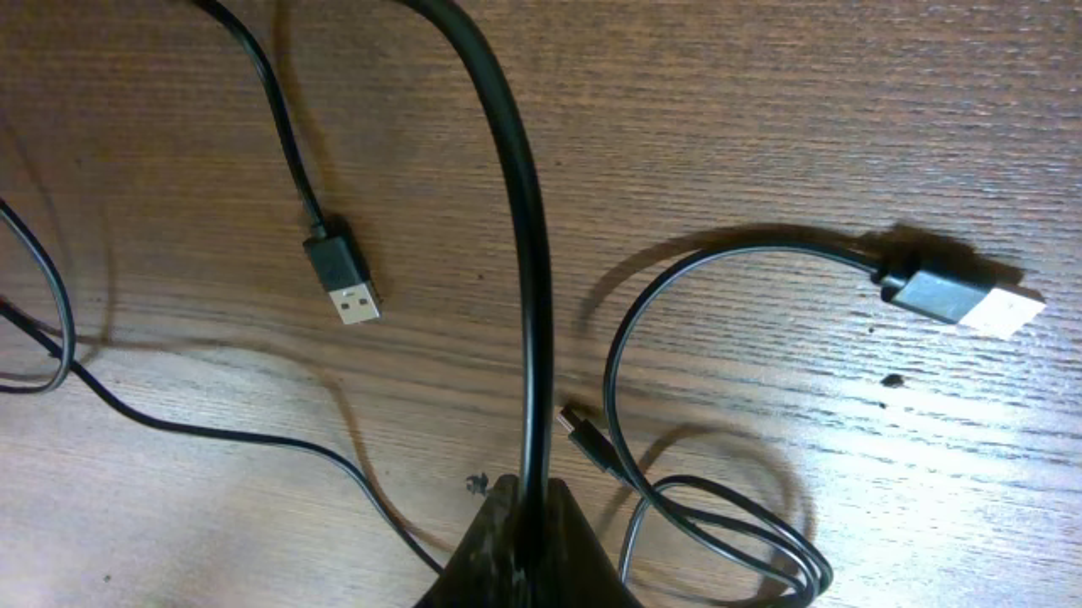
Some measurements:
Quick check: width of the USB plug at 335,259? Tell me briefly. The width of the USB plug at 335,259 is 1.4 centimeters.
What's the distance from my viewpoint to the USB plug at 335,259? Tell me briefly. The USB plug at 335,259 has a depth from the camera of 16.0 centimeters.
